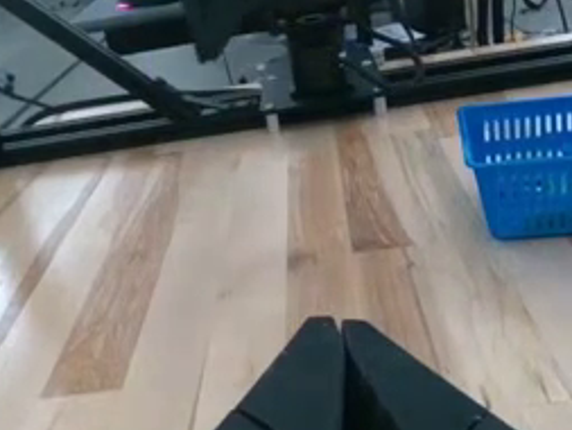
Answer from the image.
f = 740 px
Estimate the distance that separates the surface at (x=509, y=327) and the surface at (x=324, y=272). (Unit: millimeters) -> 126 millimetres
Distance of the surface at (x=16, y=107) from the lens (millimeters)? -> 867 millimetres
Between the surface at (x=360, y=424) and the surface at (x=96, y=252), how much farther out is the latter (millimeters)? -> 463 millimetres
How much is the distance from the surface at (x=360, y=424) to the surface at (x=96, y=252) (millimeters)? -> 487 millimetres
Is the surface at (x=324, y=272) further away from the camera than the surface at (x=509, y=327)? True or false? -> true
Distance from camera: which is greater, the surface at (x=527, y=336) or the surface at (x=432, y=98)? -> the surface at (x=432, y=98)
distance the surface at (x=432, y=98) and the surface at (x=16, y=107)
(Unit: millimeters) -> 485 millimetres
